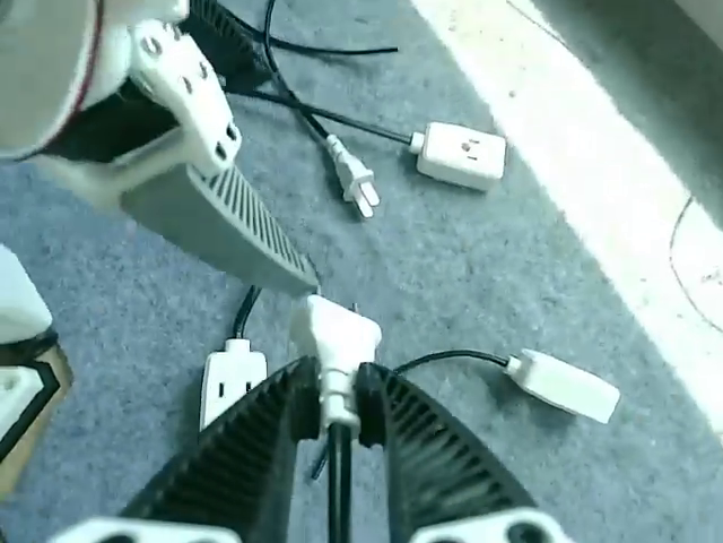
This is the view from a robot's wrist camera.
For my depth test, please say which of the white outlet socket at <228, 379> and point <505, 39> is the farther object. Return JSON.
=> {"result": "point <505, 39>"}
What's the distance between the white outlet socket at <228, 379> and the white two-prong plug at <336, 335>? Give it in centimetres. Return JSON.
=> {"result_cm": 12.3}
The white two-prong plug at <336, 335> — depth? Give it in centimetres. Return JSON.
=> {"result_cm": 13.2}
Estimate depth: point <267, 381>. Give it in centimetres. Return JSON.
=> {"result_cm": 11.3}
Find the depth of point <366, 29>. Give it in centimetres. Return JSON.
=> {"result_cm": 33.7}
When you look at this picture and think about how far things are from the camera, which would you say is nearer, point <428, 387> or point <581, 20>? Return JSON.
=> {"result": "point <428, 387>"}
Looking at this photo, what's the depth of point <454, 315>? Give it in centimetres. Return JSON.
=> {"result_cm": 28.7}
Can you measure point <628, 428> to point <581, 20>? Give it in centimetres. Return JSON.
=> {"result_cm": 29.1}
